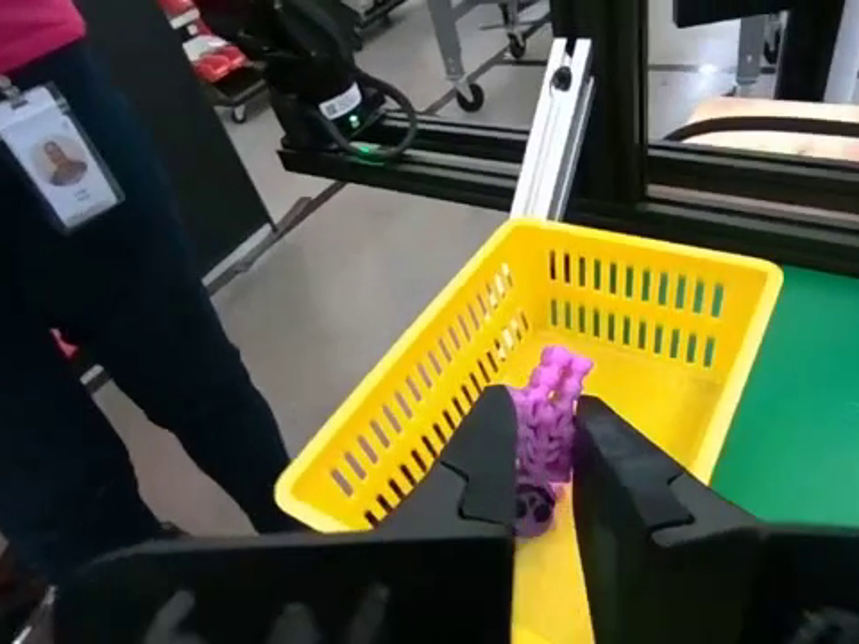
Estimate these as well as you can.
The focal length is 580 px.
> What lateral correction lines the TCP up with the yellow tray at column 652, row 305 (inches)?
About 2.1 inches right, I think.
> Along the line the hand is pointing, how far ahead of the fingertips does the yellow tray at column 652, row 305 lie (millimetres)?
Something like 119 millimetres.
